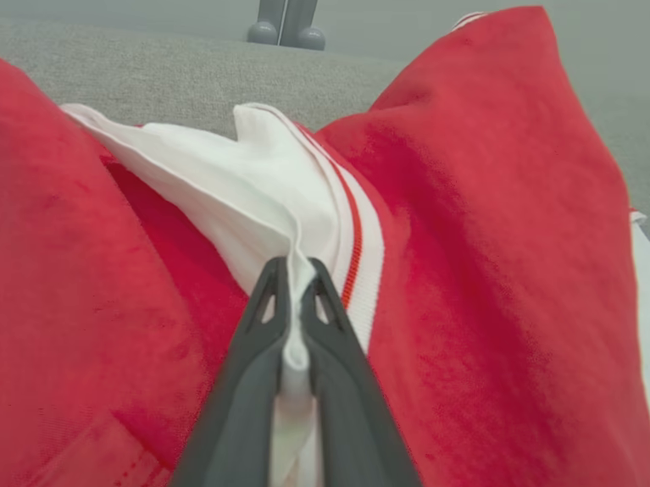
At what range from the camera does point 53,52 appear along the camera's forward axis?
0.209 m

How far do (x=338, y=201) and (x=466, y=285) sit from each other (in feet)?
0.171

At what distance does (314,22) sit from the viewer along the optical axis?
0.551m

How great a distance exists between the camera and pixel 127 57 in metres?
0.222

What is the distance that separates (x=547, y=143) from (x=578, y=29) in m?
0.605

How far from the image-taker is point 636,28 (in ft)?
2.093

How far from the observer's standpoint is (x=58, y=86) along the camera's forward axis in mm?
191

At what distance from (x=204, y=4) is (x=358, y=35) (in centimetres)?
20.9

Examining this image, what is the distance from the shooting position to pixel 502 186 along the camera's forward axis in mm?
156

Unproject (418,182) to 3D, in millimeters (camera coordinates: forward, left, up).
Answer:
(157, -34, 23)

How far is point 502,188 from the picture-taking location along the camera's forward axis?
0.156 metres

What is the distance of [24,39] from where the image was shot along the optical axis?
21.1 cm

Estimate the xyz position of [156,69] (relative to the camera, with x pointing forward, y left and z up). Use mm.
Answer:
(220, 93, 97)

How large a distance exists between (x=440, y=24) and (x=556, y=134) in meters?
0.495

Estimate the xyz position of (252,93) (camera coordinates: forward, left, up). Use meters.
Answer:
(0.225, 0.040, 0.083)

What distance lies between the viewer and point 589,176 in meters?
0.161

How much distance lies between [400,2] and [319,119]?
0.423 meters

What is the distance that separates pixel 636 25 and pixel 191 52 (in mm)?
693
